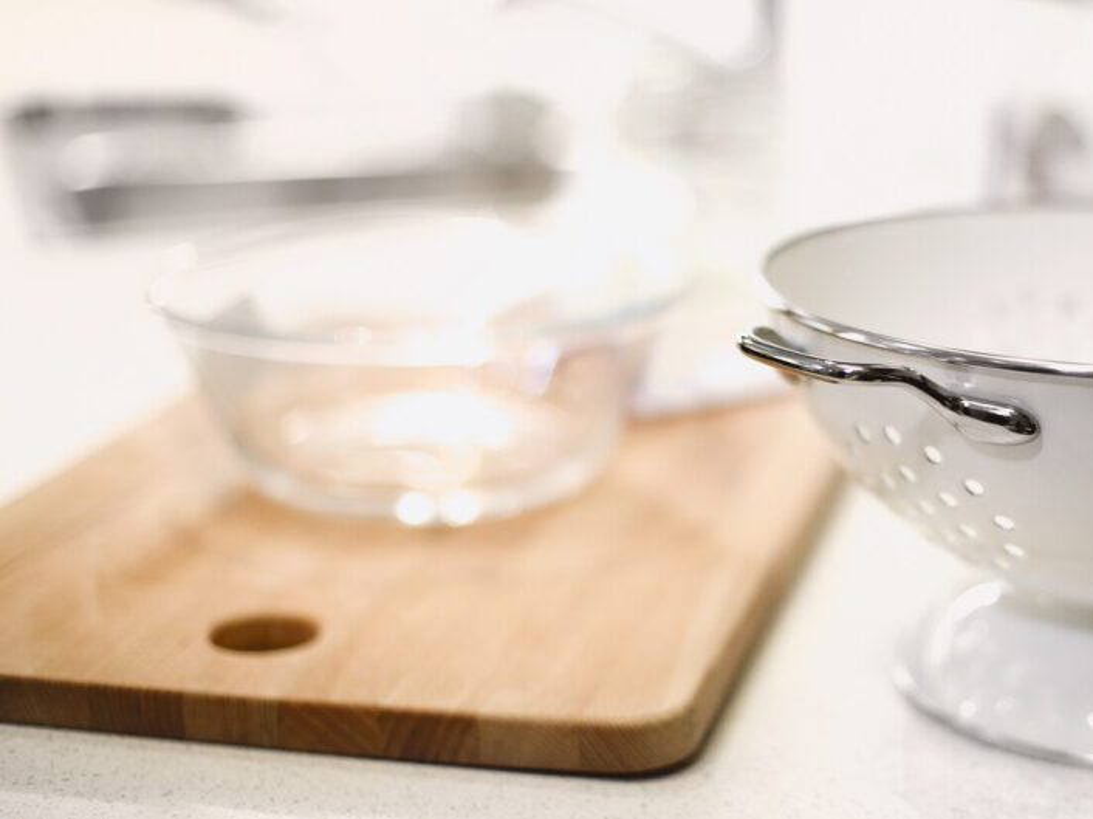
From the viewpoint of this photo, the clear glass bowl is 1.024m away.
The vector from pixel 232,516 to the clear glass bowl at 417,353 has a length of 0.096m.
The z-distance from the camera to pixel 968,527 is 0.813m.
